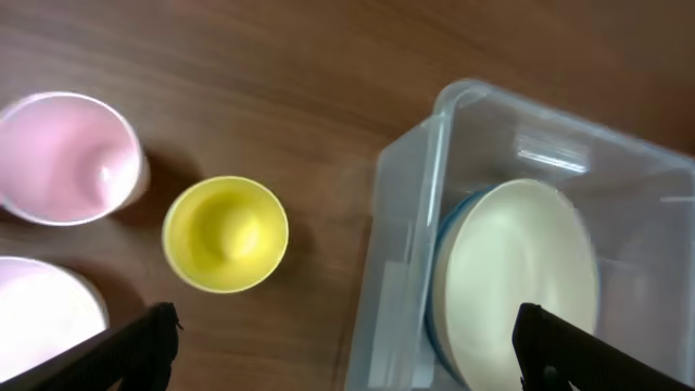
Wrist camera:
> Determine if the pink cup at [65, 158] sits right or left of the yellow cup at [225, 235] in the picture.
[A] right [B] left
[B]
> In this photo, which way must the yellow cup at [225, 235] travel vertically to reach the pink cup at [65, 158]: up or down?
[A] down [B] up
[B]
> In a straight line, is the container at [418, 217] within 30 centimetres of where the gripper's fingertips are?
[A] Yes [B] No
[A]
